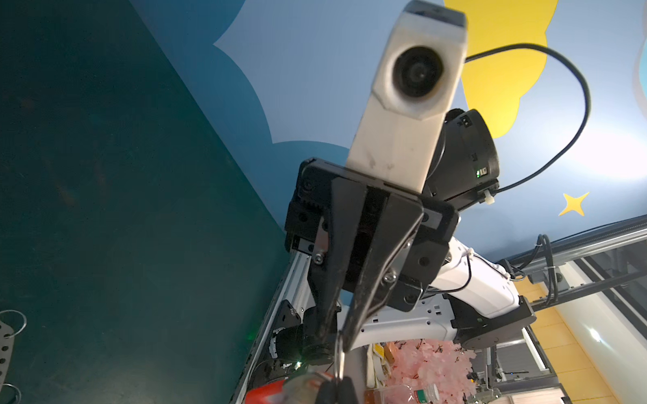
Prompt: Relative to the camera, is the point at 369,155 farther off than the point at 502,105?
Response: no

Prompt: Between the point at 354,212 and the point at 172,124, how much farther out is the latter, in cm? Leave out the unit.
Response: 37.5

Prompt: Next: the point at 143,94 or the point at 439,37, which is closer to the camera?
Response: point at 439,37

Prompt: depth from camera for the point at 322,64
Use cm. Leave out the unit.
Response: 58.7

